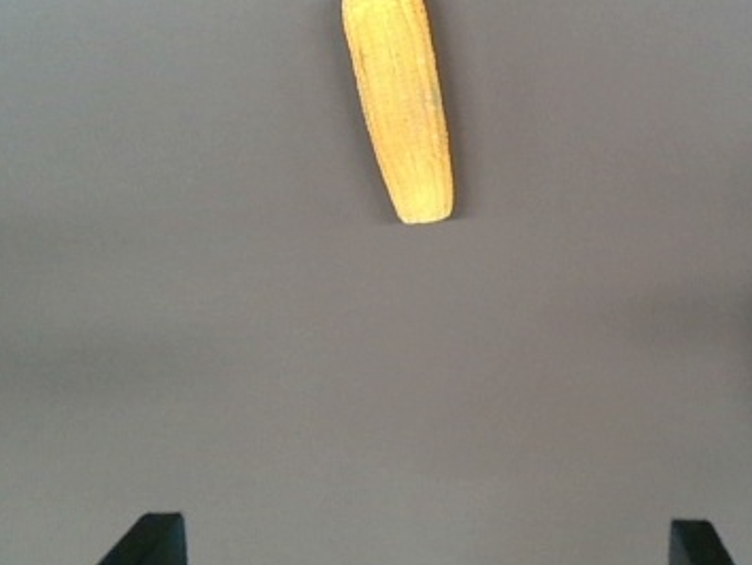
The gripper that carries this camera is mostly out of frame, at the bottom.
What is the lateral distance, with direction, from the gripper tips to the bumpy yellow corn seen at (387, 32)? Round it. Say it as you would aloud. Left: five centimetres
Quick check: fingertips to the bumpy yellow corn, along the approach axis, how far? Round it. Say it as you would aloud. Thirty-four centimetres
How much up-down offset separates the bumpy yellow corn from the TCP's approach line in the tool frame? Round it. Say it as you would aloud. Up: fourteen centimetres
